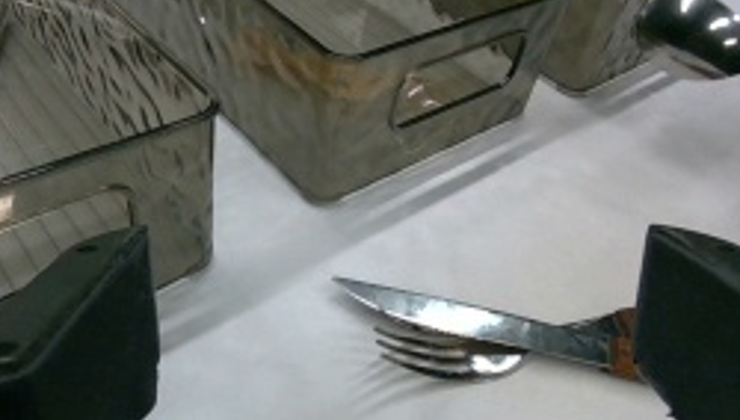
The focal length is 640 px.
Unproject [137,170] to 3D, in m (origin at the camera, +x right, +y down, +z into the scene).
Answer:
(-0.071, -0.012, 0.193)

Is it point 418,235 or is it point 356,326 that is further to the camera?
point 418,235

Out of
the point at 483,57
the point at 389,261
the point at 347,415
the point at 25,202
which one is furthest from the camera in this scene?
the point at 483,57

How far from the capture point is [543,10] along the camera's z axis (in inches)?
11.86

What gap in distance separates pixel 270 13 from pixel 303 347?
129mm

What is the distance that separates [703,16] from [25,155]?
1.105ft

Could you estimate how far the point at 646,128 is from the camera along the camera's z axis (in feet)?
1.229

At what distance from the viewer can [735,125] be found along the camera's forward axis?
0.392 m

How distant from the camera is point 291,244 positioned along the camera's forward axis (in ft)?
0.877

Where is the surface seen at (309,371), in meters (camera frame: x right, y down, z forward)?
(-0.022, 0.057, 0.226)

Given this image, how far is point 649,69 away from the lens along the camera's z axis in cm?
42.4

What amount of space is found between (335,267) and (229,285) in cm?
4.4

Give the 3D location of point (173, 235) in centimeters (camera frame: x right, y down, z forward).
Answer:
(-7.0, 0.9, 22.5)

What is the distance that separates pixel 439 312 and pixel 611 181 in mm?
139

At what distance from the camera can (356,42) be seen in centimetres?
39.0

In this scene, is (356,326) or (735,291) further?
(356,326)

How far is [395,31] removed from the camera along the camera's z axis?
0.406 metres

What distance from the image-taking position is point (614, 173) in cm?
33.9

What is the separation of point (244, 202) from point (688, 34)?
0.801ft

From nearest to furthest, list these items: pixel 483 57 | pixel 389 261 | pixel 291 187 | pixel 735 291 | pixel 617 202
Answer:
1. pixel 735 291
2. pixel 389 261
3. pixel 291 187
4. pixel 617 202
5. pixel 483 57

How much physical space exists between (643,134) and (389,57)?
0.193 m

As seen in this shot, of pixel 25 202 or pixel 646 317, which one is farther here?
pixel 25 202

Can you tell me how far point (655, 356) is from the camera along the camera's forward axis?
91 mm
